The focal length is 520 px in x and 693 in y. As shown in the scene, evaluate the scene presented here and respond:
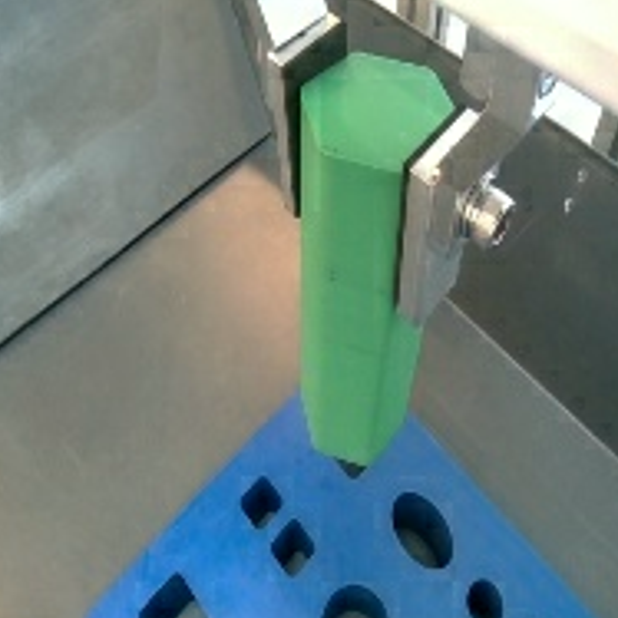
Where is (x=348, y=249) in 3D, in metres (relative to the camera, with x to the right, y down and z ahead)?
(0.010, -0.011, 0.128)

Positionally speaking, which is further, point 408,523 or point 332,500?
point 408,523

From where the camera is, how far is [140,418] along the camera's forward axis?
0.44m

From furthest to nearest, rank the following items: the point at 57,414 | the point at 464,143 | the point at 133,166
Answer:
the point at 133,166 → the point at 57,414 → the point at 464,143

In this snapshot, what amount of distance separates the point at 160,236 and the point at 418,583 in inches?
14.25

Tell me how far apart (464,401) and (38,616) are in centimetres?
34.7

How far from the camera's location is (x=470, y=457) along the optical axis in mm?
406

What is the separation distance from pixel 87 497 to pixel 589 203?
1.323 ft

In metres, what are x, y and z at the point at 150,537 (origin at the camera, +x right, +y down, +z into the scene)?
(-0.120, 0.130, 0.390)

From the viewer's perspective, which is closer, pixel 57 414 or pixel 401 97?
pixel 401 97

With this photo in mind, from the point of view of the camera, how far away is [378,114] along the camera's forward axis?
12.4cm

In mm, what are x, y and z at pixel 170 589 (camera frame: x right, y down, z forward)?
(-90, 136, 331)

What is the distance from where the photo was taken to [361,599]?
33.2 cm

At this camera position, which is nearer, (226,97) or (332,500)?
(332,500)

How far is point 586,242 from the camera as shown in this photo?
1.148ft

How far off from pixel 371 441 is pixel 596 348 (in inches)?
11.35

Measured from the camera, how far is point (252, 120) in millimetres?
590

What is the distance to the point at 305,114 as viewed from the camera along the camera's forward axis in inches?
4.92

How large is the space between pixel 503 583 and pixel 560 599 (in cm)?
3.5

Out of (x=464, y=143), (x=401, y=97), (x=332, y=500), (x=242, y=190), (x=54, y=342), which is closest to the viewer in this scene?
(x=464, y=143)

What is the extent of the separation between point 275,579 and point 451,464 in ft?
0.43

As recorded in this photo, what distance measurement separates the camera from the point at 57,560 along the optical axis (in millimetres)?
384

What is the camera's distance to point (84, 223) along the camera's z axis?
50.8 cm
